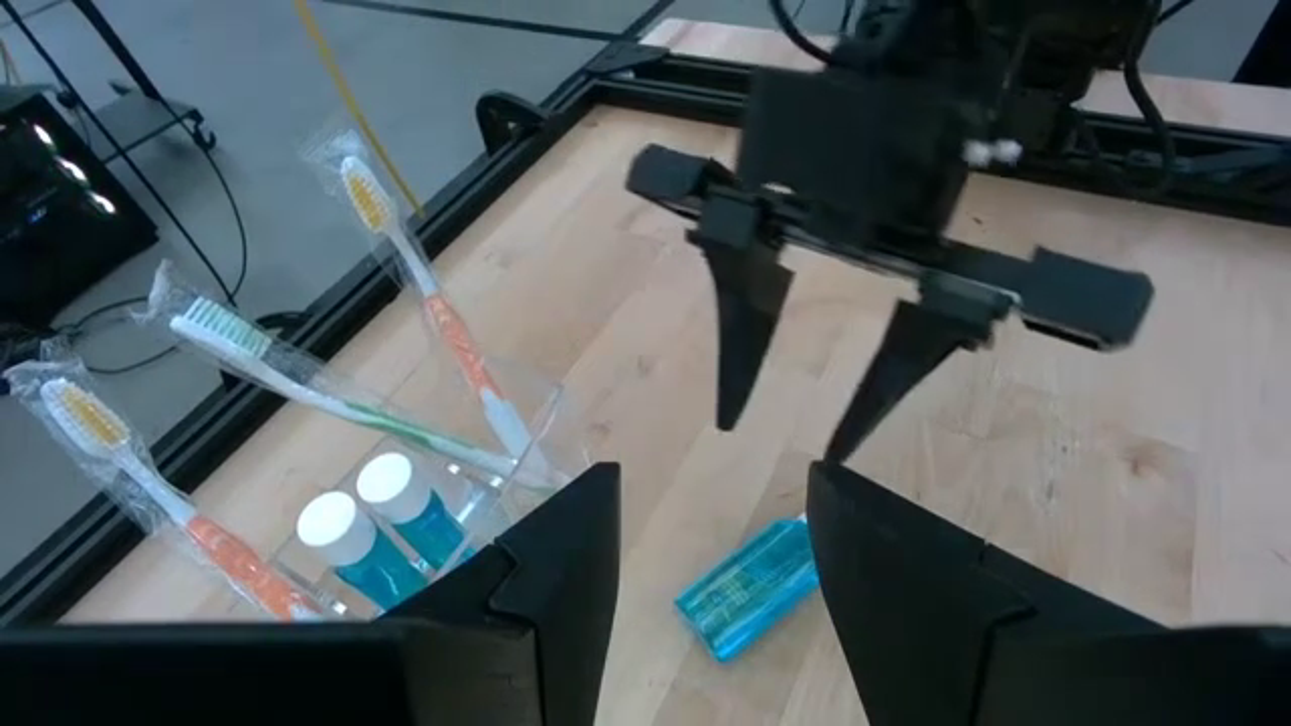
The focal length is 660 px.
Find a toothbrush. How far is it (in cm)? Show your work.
Pixel: (374, 204)
Edges: (345, 160), (527, 450)
Apparent size = √((527 - 345)² + (450 - 160)²) = 342 px
Real size ≈ 14.9 cm
Distance = focal length × real size / apparent size = 660 × 14.9 / 342 = 28.8 cm
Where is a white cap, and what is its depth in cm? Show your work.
Pixel: (333, 527)
Edges: (311, 504), (362, 555)
Apparent size = √((362 - 311)² + (555 - 504)²) = 72 px
Real size ≈ 2.7 cm
Distance = focal length × real size / apparent size = 660 × 2.7 / 72 = 24.8 cm
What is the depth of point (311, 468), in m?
0.380
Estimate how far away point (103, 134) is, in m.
2.221
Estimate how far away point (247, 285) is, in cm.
185.0
